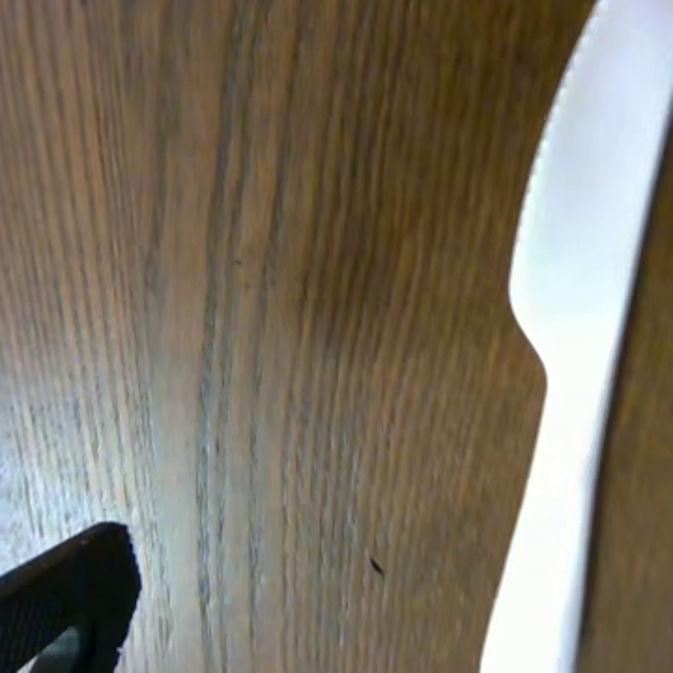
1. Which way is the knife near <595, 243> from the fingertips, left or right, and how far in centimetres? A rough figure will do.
right: 3
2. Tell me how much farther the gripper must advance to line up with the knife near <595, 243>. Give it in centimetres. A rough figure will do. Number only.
4
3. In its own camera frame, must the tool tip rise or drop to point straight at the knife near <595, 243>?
up
